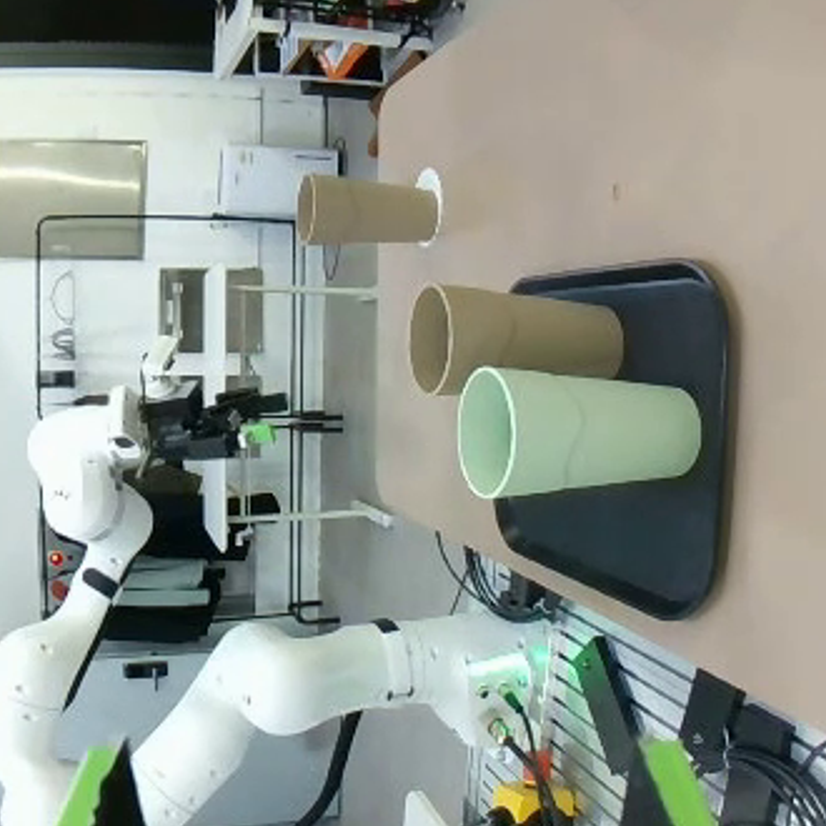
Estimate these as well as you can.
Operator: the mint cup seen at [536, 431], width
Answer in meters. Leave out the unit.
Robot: 0.072
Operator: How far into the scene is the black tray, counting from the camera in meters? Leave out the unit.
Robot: 0.684
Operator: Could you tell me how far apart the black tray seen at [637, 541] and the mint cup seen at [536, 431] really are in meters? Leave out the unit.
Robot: 0.192
